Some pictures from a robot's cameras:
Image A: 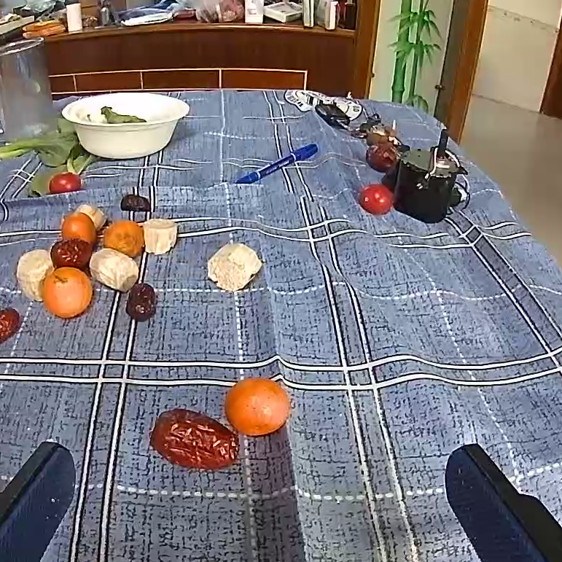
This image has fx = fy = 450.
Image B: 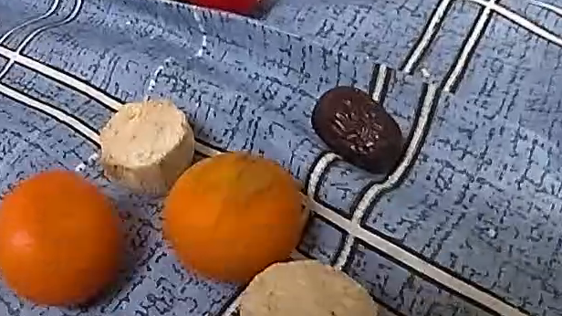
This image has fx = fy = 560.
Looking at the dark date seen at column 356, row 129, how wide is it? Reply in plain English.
Close to 19 millimeters.
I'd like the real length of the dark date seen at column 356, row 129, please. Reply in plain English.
Best guess, 29 millimeters.
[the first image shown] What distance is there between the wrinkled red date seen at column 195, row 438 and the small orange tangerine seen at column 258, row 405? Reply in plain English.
Around 36 millimeters, point to point.
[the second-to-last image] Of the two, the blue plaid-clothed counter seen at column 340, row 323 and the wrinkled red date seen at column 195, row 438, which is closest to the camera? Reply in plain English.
That's the wrinkled red date.
